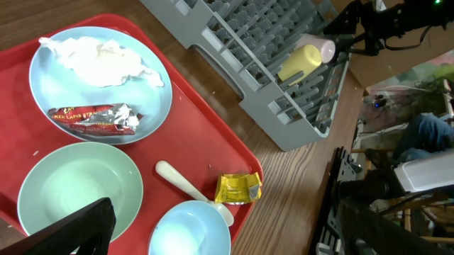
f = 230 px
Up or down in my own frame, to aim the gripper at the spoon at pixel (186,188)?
Down

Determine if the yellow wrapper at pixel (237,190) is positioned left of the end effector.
No

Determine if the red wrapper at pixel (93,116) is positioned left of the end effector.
Yes

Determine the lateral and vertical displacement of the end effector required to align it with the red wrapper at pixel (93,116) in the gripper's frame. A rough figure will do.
16 centimeters to the left, 4 centimeters down

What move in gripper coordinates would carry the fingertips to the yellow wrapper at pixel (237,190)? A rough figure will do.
2 centimeters to the right, 19 centimeters down, 23 centimeters forward

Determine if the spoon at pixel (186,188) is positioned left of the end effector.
Yes

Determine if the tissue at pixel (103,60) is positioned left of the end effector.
Yes

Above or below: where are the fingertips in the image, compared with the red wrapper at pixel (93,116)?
Below

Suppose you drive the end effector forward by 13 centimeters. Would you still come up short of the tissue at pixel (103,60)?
Yes

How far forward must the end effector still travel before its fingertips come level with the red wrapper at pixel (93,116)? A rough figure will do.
Roughly 18 centimeters

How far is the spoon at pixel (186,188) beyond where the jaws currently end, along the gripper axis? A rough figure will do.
Roughly 21 centimeters

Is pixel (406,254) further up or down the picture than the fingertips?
Down

